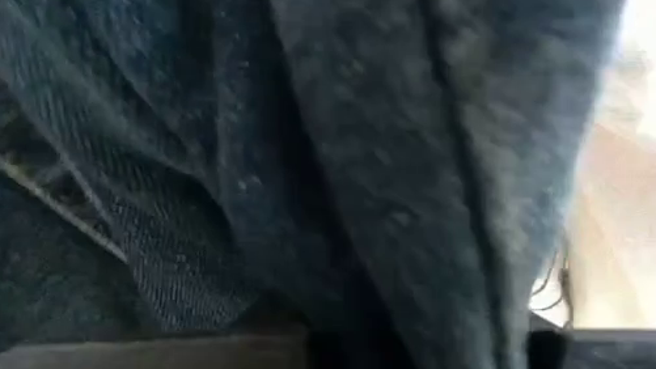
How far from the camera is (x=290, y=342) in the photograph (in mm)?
35

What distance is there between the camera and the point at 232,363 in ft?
0.120

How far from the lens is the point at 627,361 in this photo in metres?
0.036

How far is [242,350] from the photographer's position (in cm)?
3.7
